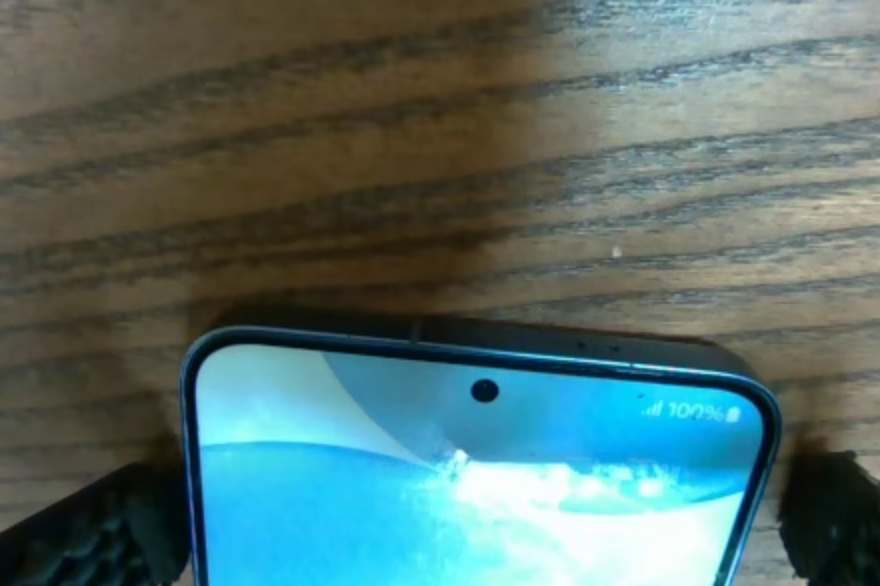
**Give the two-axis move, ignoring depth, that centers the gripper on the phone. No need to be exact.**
Right 0 centimeters, up 1 centimeter

